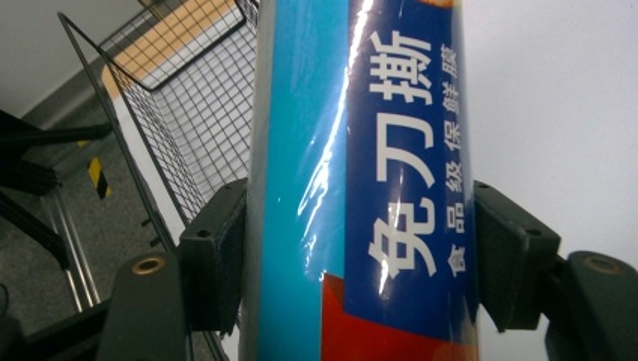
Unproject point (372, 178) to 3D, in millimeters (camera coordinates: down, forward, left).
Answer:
(0, 64, -10)

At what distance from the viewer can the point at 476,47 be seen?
299 millimetres

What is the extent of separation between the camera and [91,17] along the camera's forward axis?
45.14 inches

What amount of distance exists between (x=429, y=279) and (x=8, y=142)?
5.225 feet

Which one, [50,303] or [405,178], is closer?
[405,178]

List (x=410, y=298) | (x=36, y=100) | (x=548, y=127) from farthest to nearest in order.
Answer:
(x=36, y=100) > (x=548, y=127) > (x=410, y=298)

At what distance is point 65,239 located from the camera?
49.88 inches

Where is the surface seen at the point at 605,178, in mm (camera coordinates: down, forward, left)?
(-2, 238, -211)

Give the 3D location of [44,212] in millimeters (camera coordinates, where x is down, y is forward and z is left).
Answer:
(133, 1341, 1139)

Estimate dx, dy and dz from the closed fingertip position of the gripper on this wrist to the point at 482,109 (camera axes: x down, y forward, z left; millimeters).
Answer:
(-69, 166, -130)

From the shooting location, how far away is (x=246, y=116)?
342mm

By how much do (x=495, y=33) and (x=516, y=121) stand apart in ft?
0.297

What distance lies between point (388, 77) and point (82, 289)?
4.831 ft

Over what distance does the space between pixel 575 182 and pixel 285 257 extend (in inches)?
10.53

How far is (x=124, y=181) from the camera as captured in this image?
1.274m

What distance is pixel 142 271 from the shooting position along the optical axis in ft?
0.216

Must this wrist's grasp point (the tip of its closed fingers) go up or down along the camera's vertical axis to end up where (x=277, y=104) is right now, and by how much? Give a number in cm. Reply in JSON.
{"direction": "up", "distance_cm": 2.4}

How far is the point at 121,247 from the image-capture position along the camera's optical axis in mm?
1186

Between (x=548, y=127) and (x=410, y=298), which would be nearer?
(x=410, y=298)

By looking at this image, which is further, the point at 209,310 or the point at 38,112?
the point at 38,112

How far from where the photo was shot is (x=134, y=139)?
14.72 inches

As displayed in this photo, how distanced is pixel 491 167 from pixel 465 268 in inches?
8.81

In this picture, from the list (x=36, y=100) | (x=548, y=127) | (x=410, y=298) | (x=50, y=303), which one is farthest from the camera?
(x=36, y=100)

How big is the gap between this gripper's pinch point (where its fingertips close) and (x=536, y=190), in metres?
0.206

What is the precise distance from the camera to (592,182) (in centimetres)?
24.0

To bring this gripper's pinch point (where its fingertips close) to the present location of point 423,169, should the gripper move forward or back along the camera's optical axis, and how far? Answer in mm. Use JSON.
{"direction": "back", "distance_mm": 47}

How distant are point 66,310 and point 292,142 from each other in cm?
149.5
